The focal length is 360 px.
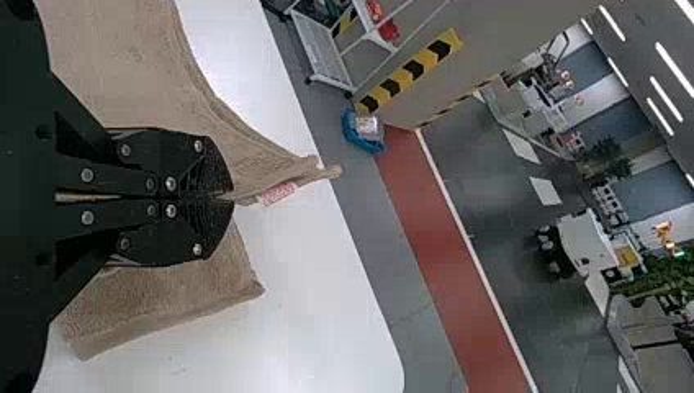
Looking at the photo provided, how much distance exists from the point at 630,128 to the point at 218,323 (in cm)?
1469.8

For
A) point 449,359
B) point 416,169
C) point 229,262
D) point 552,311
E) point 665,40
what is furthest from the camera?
point 665,40

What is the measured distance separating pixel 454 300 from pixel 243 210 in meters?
2.22

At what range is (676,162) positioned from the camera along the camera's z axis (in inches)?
426.57

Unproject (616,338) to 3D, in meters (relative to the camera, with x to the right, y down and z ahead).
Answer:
(3.904, 2.119, 5.207)

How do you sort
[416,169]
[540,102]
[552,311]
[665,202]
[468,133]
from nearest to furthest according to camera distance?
1. [416,169]
2. [552,311]
3. [468,133]
4. [540,102]
5. [665,202]

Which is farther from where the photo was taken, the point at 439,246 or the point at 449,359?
the point at 439,246

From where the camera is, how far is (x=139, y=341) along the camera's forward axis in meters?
0.27

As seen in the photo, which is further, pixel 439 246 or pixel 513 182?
pixel 513 182

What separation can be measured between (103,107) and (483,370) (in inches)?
97.99

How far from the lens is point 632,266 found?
6791 millimetres

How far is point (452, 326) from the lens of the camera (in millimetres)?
2197

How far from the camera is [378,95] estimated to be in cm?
237.6

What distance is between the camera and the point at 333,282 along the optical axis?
44.9cm

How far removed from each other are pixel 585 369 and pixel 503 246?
5.345 ft

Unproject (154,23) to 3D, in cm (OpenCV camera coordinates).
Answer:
(-22.1, -19.2, 39.4)

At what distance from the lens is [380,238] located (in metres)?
2.05

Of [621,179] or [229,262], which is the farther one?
[621,179]

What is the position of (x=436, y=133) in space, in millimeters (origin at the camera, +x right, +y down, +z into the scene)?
(852, -625, 3612)

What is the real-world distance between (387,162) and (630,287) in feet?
22.12

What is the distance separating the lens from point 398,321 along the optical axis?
6.030 ft

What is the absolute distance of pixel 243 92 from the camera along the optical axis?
0.49 metres

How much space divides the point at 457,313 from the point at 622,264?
6.31 m
